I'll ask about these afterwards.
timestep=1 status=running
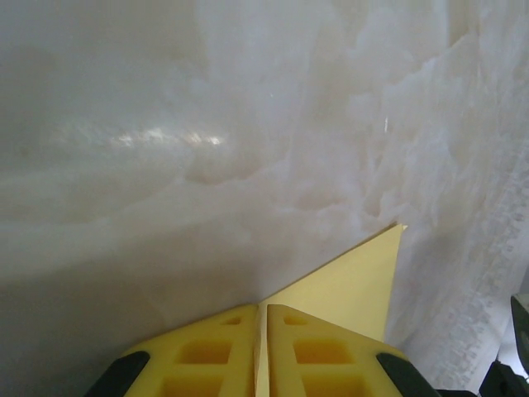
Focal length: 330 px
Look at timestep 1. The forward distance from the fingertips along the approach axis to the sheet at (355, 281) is 3 cm.
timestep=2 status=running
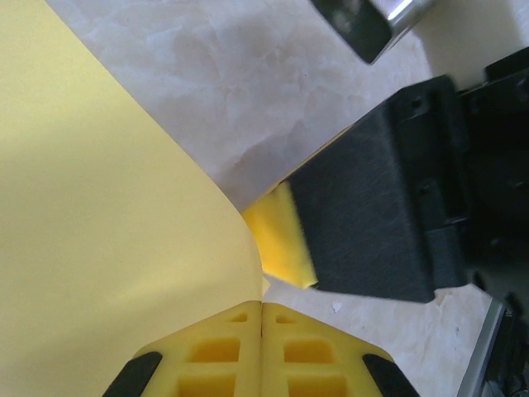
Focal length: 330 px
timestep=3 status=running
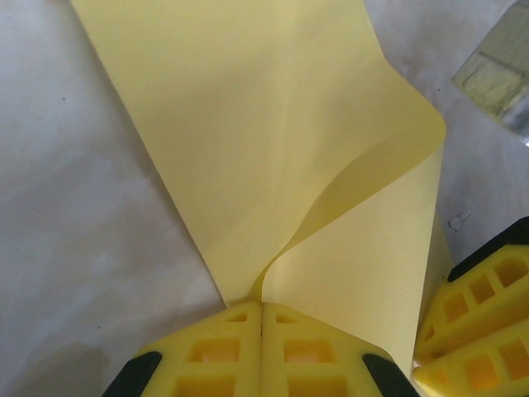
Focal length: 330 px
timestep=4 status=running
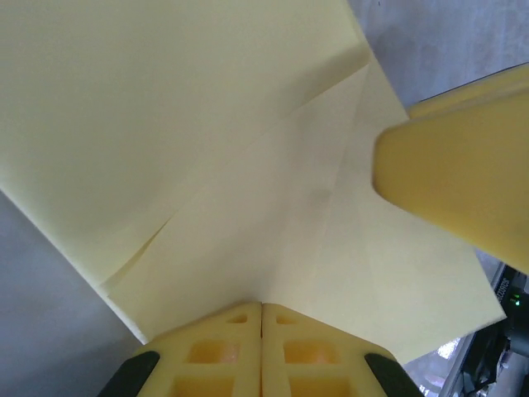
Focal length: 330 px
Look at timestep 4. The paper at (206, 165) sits 8 cm from the camera.
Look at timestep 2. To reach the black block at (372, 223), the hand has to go right.
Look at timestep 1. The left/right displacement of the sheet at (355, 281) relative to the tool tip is 4 cm to the right.
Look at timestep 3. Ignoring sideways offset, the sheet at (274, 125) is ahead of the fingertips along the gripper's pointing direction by 3 cm.
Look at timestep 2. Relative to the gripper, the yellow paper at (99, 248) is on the left.
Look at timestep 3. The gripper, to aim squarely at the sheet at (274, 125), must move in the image up.
